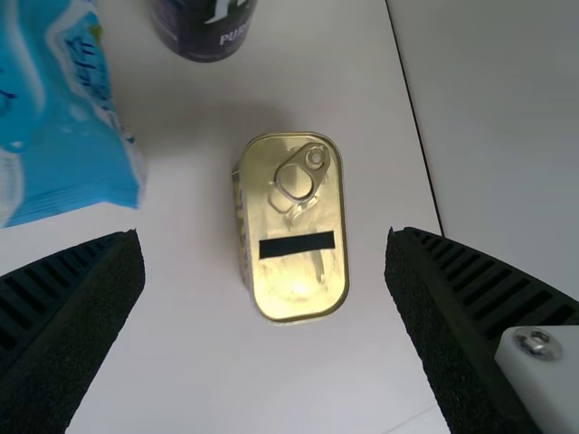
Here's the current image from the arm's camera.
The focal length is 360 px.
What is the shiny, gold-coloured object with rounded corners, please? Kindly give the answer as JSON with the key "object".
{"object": "tin with a ring pull"}
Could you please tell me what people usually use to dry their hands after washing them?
A towel
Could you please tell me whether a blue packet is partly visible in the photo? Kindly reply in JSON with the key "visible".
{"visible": true}
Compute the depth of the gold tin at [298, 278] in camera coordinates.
approx. 6.5 in
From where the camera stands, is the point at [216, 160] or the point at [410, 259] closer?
the point at [410, 259]
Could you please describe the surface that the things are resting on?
The things are resting on a plain, pale surface.
